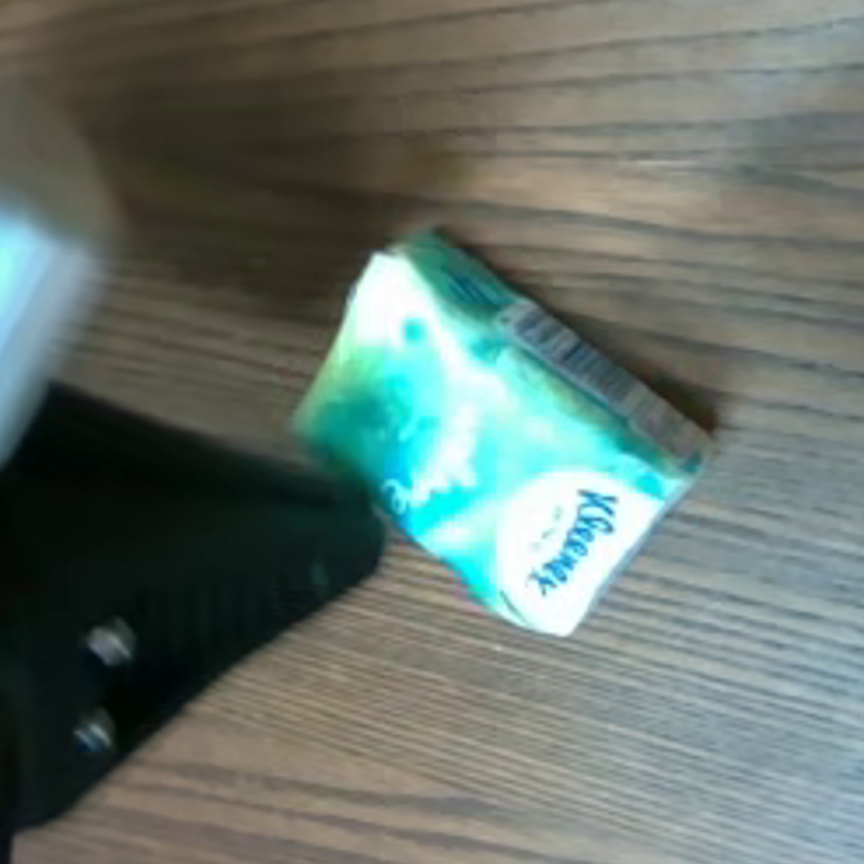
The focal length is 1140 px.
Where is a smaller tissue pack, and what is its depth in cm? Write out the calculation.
Position in the image: (522, 456)
Opposite edges: (343, 327), (636, 549)
Size in pixels = √((636 − 343)² + (549 − 327)²) = 368 px
Physical size ≈ 7.3 cm
Depth = focal length × physical size / size in pixels = 1140 × 7.3 / 368 = 22.6 cm
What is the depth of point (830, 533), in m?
0.225
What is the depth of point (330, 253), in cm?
26.1
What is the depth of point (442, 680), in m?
0.281
